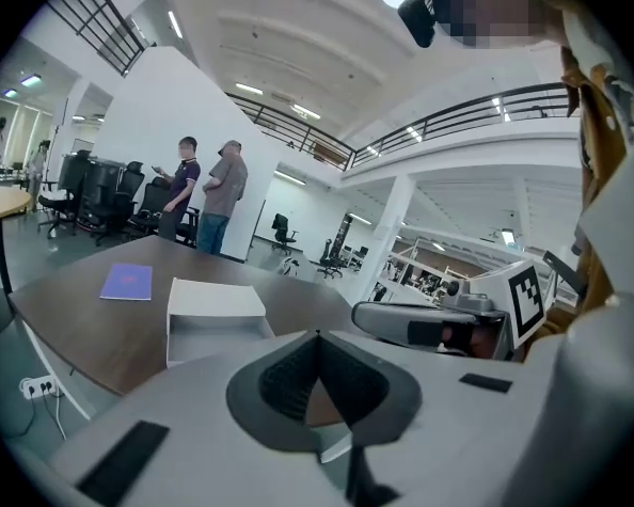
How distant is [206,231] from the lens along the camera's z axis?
1532 mm

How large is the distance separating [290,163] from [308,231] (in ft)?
8.206

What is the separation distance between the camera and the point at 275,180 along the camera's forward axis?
507.1 cm

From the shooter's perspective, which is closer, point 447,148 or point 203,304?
point 203,304

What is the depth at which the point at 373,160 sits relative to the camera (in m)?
2.953

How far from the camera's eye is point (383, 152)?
3.583 m

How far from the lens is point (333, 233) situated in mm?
6057

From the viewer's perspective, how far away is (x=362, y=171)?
3.355 metres

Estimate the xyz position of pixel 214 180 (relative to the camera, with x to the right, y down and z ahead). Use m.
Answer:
(-1.069, -0.758, 1.416)

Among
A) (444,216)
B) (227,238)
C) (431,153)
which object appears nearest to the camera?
(431,153)

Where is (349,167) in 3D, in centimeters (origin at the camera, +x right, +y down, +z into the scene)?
(103.0, -272.0, 465.1)

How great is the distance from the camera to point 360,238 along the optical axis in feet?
22.110

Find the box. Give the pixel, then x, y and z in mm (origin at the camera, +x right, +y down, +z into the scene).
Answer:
[215,300], at (-272, 126, 378)

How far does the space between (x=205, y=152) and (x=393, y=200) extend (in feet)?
10.259

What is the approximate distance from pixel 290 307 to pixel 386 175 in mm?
2905

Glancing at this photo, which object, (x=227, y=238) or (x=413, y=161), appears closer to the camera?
(x=413, y=161)

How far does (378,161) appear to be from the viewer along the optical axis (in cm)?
278.4

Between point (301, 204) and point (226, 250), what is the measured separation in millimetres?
3507
